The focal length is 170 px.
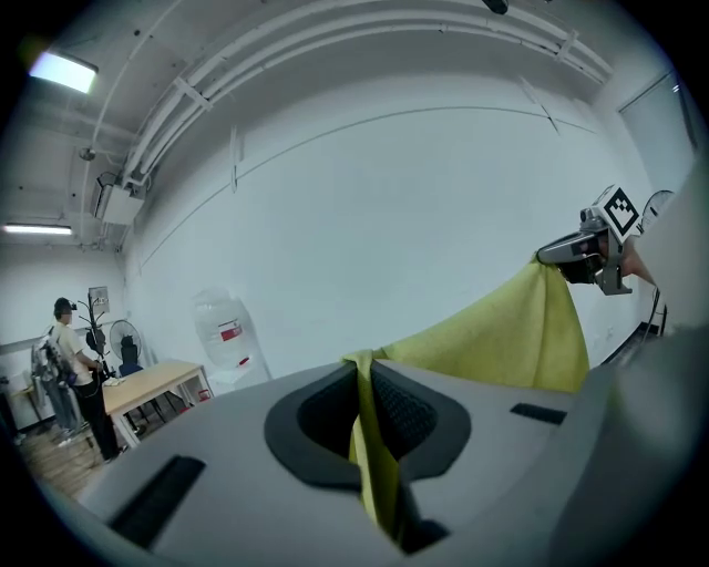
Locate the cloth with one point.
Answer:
(499, 343)

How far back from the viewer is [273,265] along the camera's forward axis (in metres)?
0.918

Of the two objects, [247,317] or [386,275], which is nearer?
[386,275]

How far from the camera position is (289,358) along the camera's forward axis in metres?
0.939

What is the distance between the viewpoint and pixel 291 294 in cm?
90.6

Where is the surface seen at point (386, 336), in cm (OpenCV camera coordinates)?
(15.2, 28.2, 81.8)

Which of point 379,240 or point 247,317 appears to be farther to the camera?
point 247,317

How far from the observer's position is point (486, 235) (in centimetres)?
69.2

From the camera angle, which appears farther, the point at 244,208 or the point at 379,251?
the point at 244,208

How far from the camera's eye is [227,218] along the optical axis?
97.5cm

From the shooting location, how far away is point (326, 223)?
2.763 ft

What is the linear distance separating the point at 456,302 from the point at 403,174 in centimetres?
69.7

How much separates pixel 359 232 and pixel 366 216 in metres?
0.085

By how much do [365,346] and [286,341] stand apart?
1.569ft

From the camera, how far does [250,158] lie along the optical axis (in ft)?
2.996

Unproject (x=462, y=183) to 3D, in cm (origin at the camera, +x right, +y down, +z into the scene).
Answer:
(54.1, -49.8, 69.6)

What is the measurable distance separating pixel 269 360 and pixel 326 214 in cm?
98.1

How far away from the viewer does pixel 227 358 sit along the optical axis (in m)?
0.806
